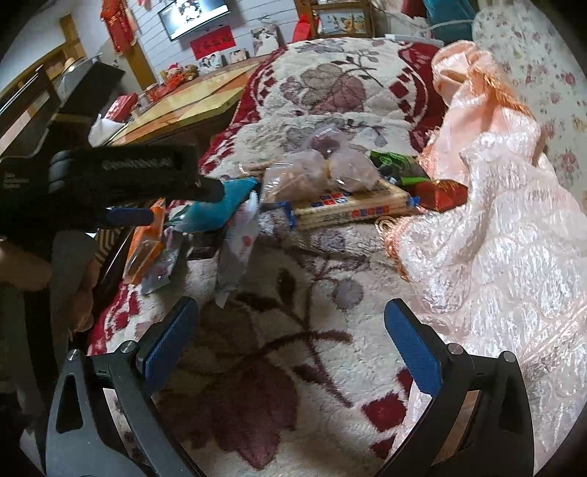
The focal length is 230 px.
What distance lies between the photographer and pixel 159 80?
1.74m

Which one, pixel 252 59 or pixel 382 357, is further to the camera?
pixel 252 59

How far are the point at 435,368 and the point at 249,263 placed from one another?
0.17 meters

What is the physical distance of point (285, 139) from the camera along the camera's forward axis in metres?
0.32

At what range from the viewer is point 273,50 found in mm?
1359

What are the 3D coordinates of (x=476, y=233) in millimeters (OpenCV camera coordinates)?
(120, -5, 111)

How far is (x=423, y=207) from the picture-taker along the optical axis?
0.18 meters

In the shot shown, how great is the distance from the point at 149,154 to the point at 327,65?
43.2 centimetres

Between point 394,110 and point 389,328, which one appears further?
point 394,110

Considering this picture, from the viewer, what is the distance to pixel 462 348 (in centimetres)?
6.0

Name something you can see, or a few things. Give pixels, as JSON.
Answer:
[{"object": "screen", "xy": [194, 15]}, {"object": "crumpled pink satin cloth", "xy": [487, 220]}]

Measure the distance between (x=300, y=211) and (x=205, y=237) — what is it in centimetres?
7.9

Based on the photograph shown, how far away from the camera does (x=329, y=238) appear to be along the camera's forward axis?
0.591ft

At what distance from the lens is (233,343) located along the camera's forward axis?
0.16 meters

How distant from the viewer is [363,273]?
175mm

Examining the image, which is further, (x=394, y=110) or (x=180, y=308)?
(x=394, y=110)

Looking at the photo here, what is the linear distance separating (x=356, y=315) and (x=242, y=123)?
1.418ft

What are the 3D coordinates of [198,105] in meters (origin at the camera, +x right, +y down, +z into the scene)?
(-0.289, -0.423, 0.575)
